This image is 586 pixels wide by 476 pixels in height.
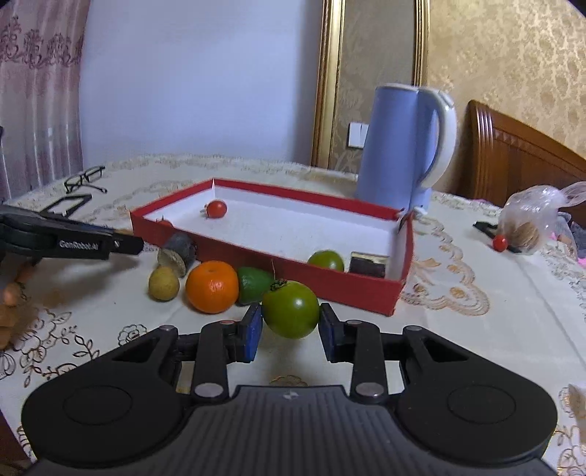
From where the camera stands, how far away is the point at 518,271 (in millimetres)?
291

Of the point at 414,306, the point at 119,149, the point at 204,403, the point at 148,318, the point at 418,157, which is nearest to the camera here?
the point at 204,403

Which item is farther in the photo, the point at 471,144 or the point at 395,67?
the point at 471,144

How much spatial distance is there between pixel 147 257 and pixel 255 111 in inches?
35.60

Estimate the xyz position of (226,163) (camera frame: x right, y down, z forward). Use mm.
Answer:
(-170, -222, 715)

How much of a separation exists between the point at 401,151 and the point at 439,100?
11.1 centimetres

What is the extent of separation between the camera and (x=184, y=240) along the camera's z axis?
0.25 metres

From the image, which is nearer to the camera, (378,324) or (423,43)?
(378,324)

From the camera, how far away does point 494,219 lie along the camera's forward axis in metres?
0.50

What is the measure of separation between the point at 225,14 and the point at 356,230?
1091 millimetres

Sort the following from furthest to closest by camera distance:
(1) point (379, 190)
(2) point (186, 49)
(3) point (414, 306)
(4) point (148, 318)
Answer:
1. (2) point (186, 49)
2. (1) point (379, 190)
3. (3) point (414, 306)
4. (4) point (148, 318)

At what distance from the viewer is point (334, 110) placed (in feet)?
2.91

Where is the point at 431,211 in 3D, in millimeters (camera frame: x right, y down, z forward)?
(281, -66, 488)

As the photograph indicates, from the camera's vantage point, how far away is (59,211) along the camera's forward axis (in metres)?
0.37

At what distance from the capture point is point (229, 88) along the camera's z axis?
959mm

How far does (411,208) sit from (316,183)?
21.7 centimetres

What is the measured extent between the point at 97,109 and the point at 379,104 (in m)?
1.33

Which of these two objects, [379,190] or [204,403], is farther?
[379,190]

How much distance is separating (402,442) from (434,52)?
1.22 m

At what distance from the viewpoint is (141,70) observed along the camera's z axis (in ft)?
3.03

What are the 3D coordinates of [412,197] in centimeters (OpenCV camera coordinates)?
(21.2, -8.1, 43.4)

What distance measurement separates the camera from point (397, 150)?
0.41 metres

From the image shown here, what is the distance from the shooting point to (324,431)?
1.73 inches
